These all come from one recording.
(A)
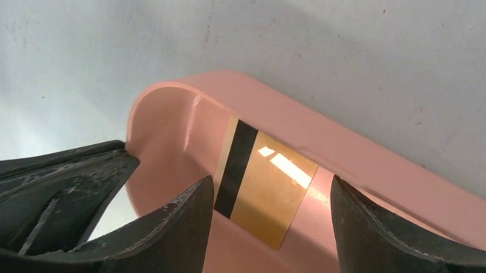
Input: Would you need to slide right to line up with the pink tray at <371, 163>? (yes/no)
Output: yes
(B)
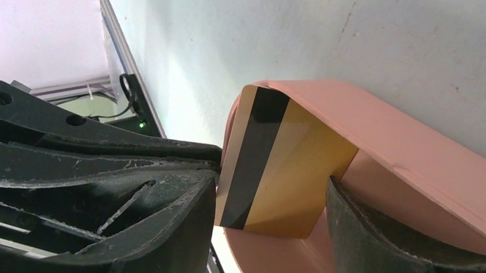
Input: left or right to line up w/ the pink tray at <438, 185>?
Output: right
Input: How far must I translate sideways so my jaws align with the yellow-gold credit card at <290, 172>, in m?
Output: 0.009 right
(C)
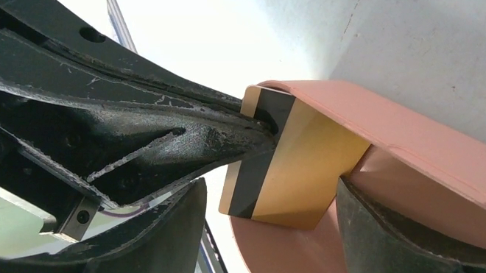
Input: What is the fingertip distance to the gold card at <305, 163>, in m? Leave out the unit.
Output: 0.022
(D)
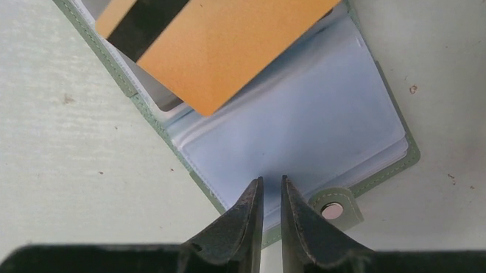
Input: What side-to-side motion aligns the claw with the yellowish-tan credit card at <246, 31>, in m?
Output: 0.008 left
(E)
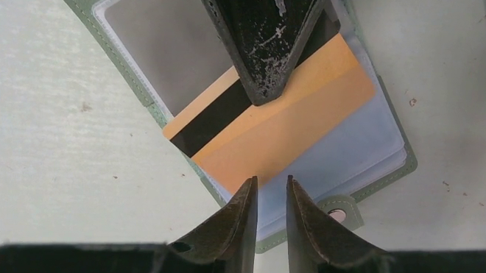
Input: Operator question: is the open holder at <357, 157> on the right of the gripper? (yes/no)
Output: yes
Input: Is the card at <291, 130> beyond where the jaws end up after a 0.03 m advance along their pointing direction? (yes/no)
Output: no
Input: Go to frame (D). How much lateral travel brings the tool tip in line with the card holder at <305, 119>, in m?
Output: 0.016 right
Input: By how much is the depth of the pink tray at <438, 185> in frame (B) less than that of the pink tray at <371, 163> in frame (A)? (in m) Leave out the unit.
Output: 0.050
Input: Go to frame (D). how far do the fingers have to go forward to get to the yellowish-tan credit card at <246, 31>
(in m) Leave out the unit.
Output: 0.022
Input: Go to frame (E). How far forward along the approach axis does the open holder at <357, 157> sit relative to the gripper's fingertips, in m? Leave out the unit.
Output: 0.015
